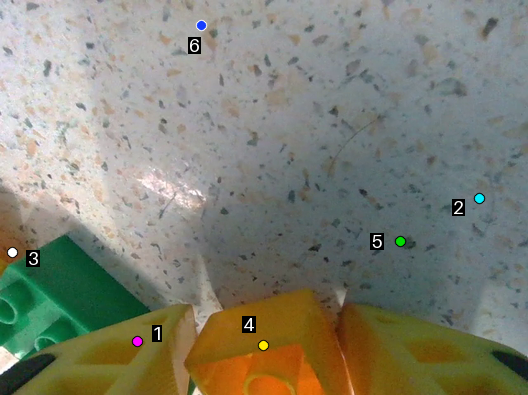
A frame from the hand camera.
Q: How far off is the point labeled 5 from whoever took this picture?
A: 80mm
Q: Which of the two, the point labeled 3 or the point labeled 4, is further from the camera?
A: the point labeled 3
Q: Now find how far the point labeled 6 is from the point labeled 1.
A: 72mm
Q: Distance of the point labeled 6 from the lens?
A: 73mm
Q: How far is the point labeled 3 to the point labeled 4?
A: 96mm
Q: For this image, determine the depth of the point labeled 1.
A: 70mm
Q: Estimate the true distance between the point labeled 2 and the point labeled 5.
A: 20mm
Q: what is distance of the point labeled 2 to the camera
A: 72mm
